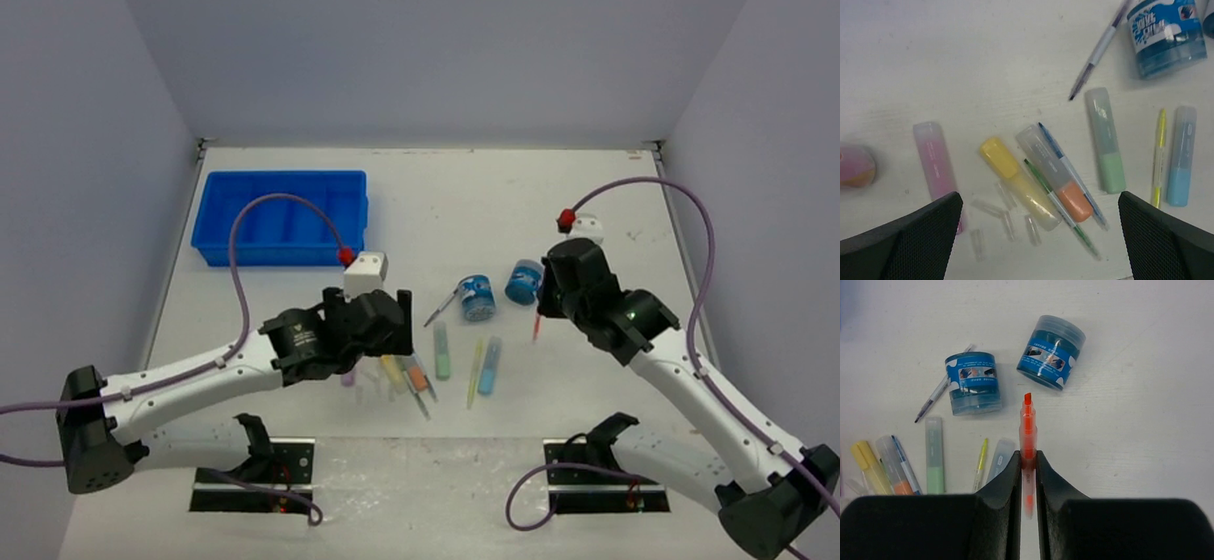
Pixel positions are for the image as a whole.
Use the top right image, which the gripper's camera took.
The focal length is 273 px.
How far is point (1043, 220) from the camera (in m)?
0.294
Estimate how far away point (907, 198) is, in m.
0.276
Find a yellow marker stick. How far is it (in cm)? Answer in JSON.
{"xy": [1015, 183], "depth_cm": 28.3}
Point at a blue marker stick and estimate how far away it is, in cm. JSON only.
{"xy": [1179, 155], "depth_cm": 31.4}
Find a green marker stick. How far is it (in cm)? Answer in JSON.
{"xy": [1105, 141], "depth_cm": 29.6}
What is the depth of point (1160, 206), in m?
0.325
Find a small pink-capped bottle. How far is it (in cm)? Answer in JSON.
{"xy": [848, 165], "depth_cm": 21.8}
